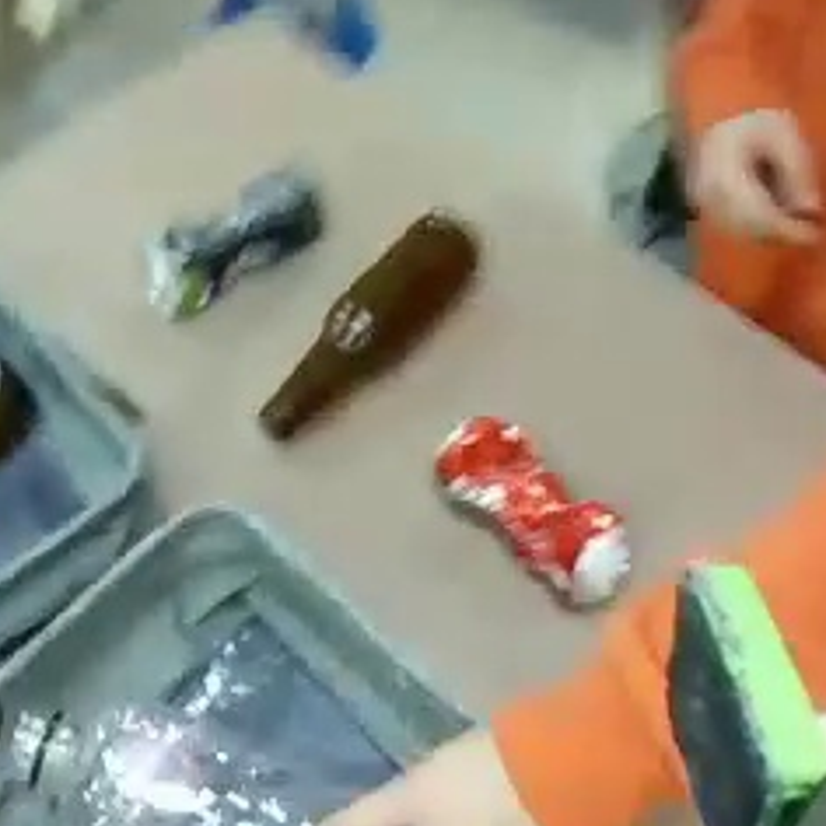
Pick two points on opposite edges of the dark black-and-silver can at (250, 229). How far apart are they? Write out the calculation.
Physical span ≈ 13.8 cm
Edges: (148, 292), (315, 190)
Span in the image = √((315 − 148)² + (292 − 190)²) = 196 px
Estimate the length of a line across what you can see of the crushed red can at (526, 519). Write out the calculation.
Physical span ≈ 4.7 cm
Edges: (505, 544), (561, 481)
Span in the image = √((561 − 505)² + (544 − 481)²) = 84 px
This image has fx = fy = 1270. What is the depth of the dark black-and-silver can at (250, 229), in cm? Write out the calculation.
Depth = focal length × physical span / span in the image = 1270 × 13.8 / 196 = 89.4 cm
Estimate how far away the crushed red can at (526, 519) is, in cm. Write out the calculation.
Depth = focal length × physical span / span in the image = 1270 × 4.7 / 84 = 71.1 cm
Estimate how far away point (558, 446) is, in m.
0.767
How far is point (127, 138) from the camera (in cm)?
103.9
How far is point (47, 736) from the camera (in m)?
0.665
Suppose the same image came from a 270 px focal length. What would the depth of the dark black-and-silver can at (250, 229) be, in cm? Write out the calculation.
Depth = focal length × physical span / span in the image = 270 × 13.8 / 196 = 19.0 cm
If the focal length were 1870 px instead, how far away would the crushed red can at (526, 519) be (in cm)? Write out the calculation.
Depth = focal length × physical span / span in the image = 1870 × 4.7 / 84 = 104.6 cm
